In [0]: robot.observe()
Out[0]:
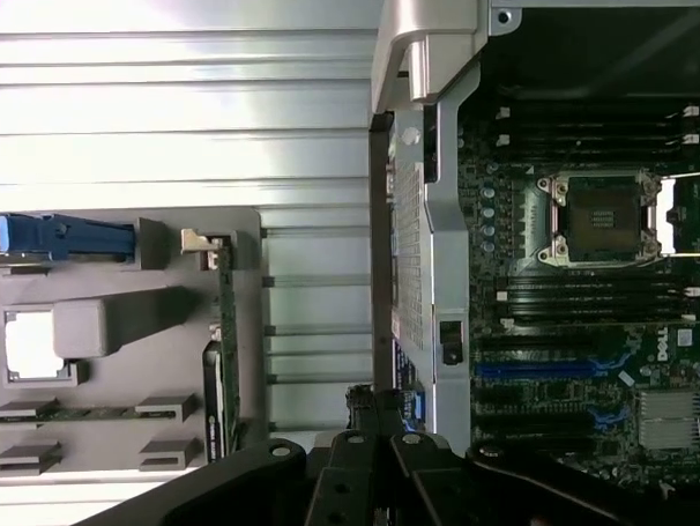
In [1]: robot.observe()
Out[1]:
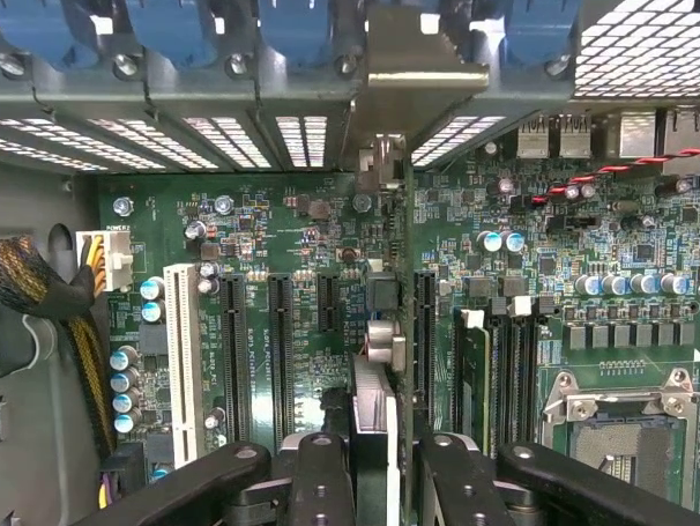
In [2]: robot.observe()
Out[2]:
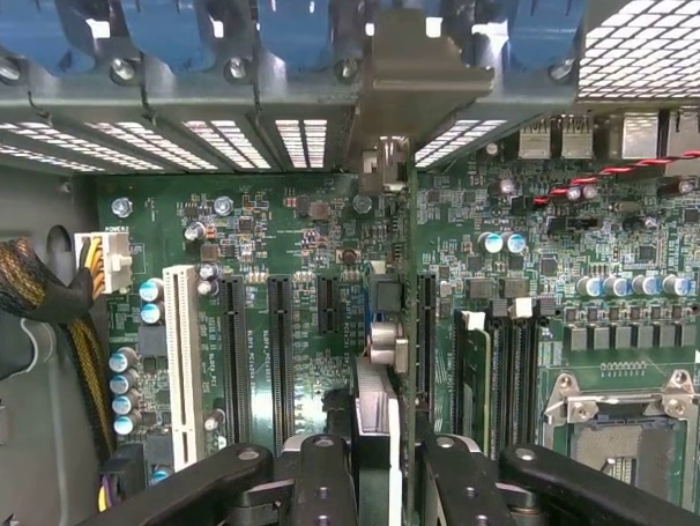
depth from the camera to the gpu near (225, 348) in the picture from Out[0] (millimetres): 294
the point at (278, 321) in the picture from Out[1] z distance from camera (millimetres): 195
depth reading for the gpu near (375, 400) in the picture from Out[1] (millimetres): 123
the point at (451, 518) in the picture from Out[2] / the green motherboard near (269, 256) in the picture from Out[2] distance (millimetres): 137
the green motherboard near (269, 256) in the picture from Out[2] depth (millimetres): 194
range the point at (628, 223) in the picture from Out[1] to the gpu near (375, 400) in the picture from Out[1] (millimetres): 149
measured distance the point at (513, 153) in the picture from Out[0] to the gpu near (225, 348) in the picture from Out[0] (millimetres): 255
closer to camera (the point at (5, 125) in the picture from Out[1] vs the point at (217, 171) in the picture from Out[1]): point at (5, 125) in the picture from Out[1]
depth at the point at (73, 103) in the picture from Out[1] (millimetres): 87
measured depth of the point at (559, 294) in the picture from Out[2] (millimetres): 204
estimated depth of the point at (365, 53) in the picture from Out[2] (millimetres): 83
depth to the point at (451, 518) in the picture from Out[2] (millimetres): 76
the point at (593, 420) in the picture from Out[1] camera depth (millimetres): 208
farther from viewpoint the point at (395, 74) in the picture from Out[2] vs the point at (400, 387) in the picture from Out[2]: point at (400, 387) in the picture from Out[2]
